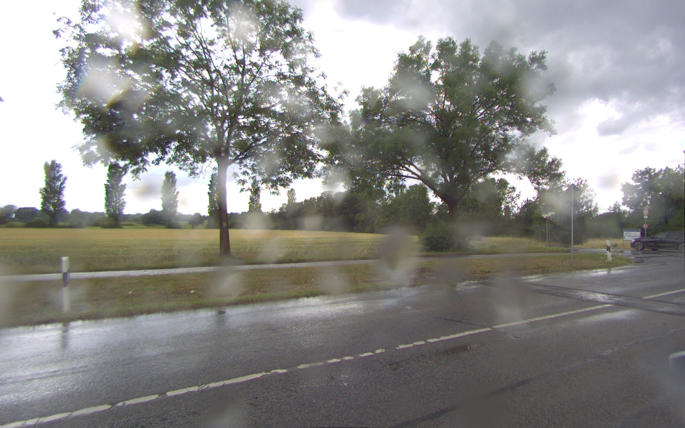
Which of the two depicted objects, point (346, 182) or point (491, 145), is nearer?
point (346, 182)

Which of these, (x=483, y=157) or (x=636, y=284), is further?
(x=483, y=157)

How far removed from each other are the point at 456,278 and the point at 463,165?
51.8ft

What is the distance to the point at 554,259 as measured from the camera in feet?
51.6

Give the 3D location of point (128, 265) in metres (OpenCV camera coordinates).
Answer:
(-8.02, 1.76, 13.01)

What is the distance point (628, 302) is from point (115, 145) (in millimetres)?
13870

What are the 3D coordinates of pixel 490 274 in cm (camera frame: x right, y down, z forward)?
(441, 170, 1064)

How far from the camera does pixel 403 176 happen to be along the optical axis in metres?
27.7

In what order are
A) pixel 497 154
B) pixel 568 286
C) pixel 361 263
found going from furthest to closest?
pixel 497 154 → pixel 361 263 → pixel 568 286

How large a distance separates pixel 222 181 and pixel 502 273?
477 inches

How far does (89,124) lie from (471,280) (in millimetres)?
12648

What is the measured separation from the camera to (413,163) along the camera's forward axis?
2415 cm

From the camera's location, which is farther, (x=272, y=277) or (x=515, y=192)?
(x=515, y=192)

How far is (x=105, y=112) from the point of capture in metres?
10.9

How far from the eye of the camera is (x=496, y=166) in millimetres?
21768

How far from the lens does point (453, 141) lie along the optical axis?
19.2m

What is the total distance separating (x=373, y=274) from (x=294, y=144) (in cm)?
586

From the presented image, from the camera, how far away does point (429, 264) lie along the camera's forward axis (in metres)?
13.3

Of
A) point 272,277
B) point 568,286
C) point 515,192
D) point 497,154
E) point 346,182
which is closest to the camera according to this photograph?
point 568,286

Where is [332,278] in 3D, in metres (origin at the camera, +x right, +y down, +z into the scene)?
(-0.37, 1.71, 10.18)

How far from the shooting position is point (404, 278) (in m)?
10.00

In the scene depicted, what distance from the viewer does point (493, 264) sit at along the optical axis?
44.4 ft

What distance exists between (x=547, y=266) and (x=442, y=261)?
3721mm
